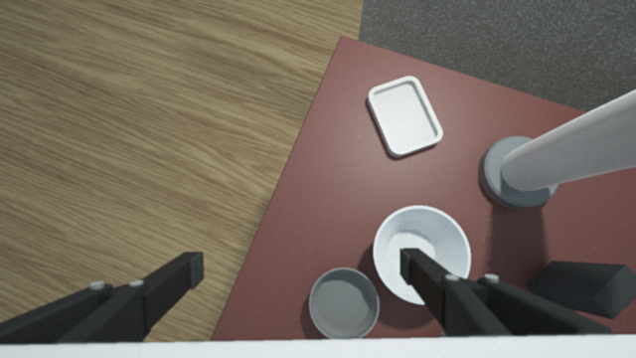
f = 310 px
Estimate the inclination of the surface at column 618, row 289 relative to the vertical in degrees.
90
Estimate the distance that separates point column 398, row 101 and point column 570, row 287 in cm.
28
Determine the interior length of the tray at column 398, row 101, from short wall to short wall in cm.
9
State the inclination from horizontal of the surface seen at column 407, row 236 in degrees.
0
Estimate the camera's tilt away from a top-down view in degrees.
13
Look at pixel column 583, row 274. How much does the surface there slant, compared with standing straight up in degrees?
0
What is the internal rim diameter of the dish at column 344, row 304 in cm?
7
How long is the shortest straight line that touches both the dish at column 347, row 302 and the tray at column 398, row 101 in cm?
15
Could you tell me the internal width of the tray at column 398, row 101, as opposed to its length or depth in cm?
6
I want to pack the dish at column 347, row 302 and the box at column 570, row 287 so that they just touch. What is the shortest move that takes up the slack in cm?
18
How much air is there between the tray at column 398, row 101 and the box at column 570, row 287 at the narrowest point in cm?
19
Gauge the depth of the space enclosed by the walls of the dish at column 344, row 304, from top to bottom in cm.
2
